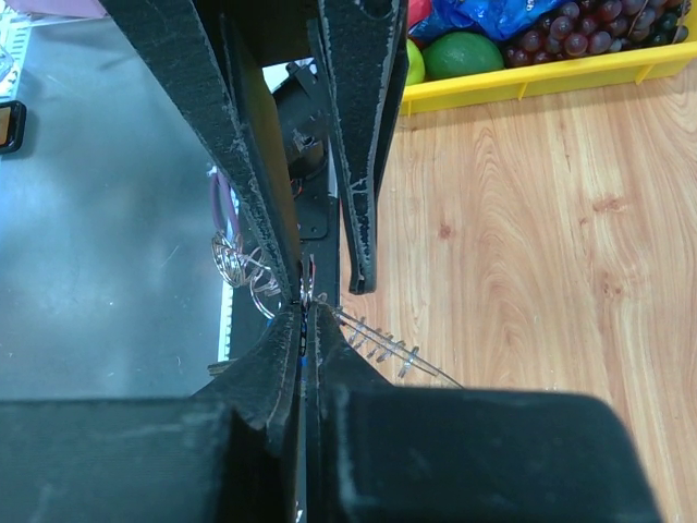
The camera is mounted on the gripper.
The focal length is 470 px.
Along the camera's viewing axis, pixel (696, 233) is 49.9 centimeters out.
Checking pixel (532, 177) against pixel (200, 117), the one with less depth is pixel (200, 117).
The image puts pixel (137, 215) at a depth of 55.5 centimeters.
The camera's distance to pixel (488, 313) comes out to 49.4 centimeters.
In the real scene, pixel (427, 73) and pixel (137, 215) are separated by 38.0 centimeters, point to point.
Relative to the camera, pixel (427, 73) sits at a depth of 52.8 centimeters.
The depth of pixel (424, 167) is 54.3 centimeters.
